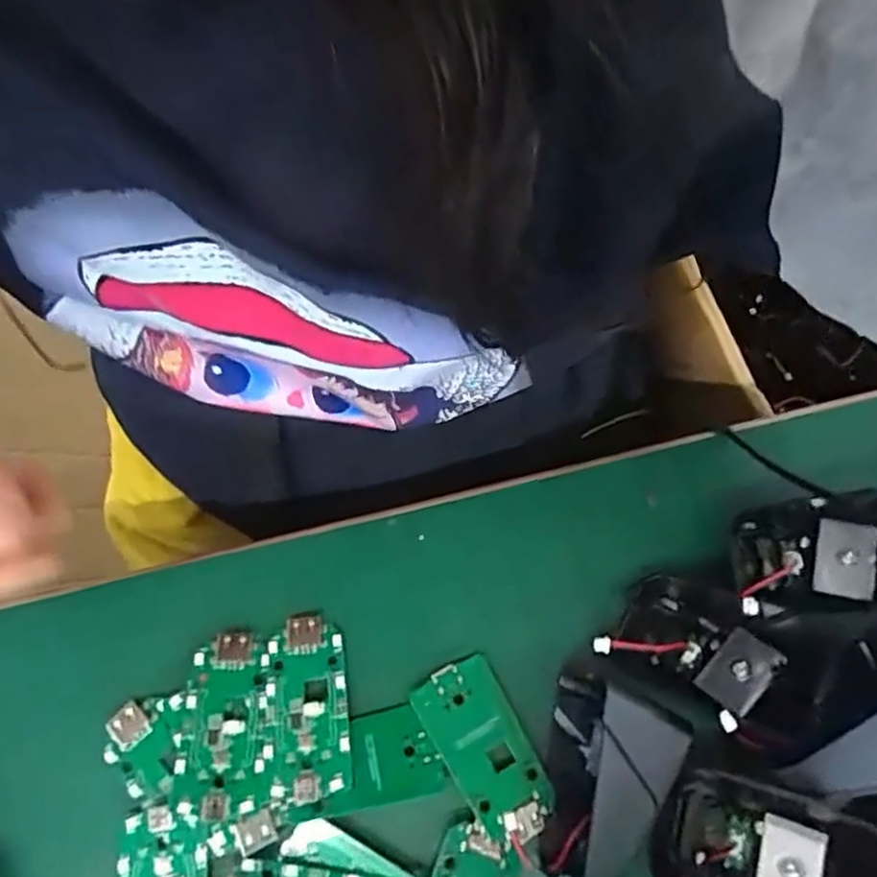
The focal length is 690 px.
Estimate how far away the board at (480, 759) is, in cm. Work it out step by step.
Edges: (441, 667), (535, 836)
Real span ~ 7.2 cm
Span in pixels = sqrt((535 - 441)**2 + (836 - 667)**2) = 193 px
Distance from the camera = focal length * real span / span in pixels = 690 * 7.2 / 193 = 25.7 cm
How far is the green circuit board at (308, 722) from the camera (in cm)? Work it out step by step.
Edges: (313, 612), (312, 805)
Real span ~ 7.3 cm
Span in pixels = sqrt((313 - 312)**2 + (805 - 612)**2) = 193 px
Distance from the camera = focal length * real span / span in pixels = 690 * 7.3 / 193 = 26.1 cm
